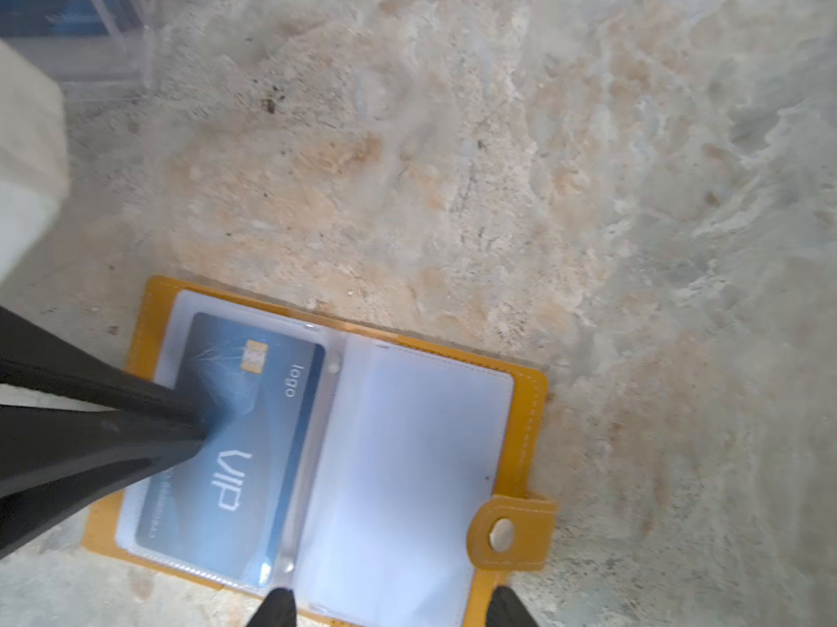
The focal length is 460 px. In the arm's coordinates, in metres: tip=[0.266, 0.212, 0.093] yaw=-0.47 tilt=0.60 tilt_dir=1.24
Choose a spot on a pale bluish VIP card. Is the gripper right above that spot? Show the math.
Pale bluish VIP card: pixel (212, 515)
Where the gripper would land: (396, 527)
Gap right in the picture ≈ -0.069 m
Gap up in the picture ≈ 0.003 m
Picture right, in the arm's axes = (cos(yaw), sin(yaw)) = (cos(-0.47), sin(-0.47)) = (0.892, -0.453)
Picture up, in the arm's axes = (-sin(yaw), cos(yaw)) = (0.453, 0.892)
Move = gap right × picture right + gap up × picture up = -0.069 × (0.892, -0.453) + 0.003 × (0.453, 0.892) = (-0.060, 0.034) m
New position = tip + move = (0.266, 0.212) + (-0.060, 0.034) = (0.206, 0.246) m
Length of the move = √((-0.060)² + 0.034²) = 0.069 m
Lined up (within 0.02 m)? 0.069 ≥ 0.02, so no
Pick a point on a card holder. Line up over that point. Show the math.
Card holder: pixel (412, 521)
Where the gripper would land: (396, 527)
Gap right in the picture ≈ 0.006 m
Gap up in the picture ≈ 0.002 m
Picture right, in the arm's axes = (cos(yaw), sin(yaw)) = (cos(-0.47), sin(-0.47)) = (0.892, -0.453)
Picture up, in the arm's axes = (-sin(yaw), cos(yaw)) = (0.453, 0.892)
Move = gap right × picture right + gap up × picture up = 0.006 × (0.892, -0.453) + 0.002 × (0.453, 0.892) = (0.006, -0.001) m
New position = tip + move = (0.266, 0.212) + (0.006, -0.001) = (0.272, 0.211) m
Length of the move = √(0.006² + (-0.001)²) = 0.006 m
Lined up before moving (within 0.02 m)? 0.006 < 0.02, so yes
